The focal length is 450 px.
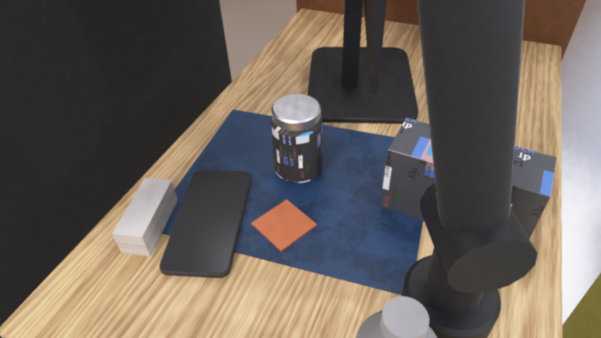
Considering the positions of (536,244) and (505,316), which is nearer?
(505,316)

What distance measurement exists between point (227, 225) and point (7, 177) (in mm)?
376

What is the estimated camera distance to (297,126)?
519mm

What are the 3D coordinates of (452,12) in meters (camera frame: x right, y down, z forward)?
(0.072, -0.074, 0.214)

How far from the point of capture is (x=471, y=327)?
0.397m

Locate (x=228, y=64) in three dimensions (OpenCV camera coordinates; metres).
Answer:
(-0.188, -0.274, 1.183)

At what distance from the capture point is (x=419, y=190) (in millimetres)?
504

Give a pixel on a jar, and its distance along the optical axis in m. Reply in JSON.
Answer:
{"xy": [297, 138], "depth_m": 0.527}

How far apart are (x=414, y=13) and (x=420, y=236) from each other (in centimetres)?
54.3

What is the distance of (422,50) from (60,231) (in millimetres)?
741

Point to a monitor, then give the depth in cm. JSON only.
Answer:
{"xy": [353, 90], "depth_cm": 72.2}

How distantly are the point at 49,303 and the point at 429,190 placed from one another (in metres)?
0.398

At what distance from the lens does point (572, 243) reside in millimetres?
1660

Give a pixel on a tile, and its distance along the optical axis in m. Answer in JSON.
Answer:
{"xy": [284, 225], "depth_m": 0.530}

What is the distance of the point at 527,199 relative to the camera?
17.52 inches

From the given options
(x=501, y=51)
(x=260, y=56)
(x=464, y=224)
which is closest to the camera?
(x=501, y=51)

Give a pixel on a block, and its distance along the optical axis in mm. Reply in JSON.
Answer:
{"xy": [145, 217], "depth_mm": 503}

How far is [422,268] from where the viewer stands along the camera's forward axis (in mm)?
444

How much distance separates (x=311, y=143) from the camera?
539 millimetres

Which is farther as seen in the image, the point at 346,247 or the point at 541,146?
the point at 541,146

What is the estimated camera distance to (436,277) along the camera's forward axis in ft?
1.289
